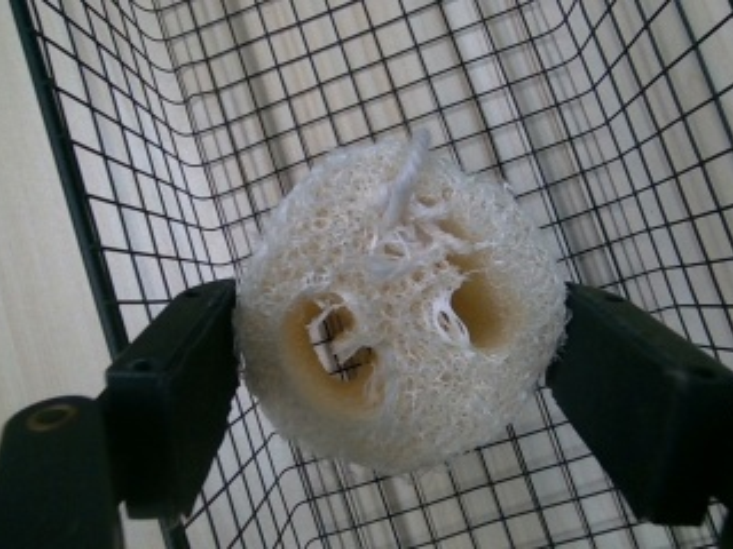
The true width of the round white loofah sponge located at (402, 259) is 0.05 metres.
In terms of distance to the camera, between the round white loofah sponge located at (402, 259) and the basket located at (608, 101) the larger belongs to the basket.
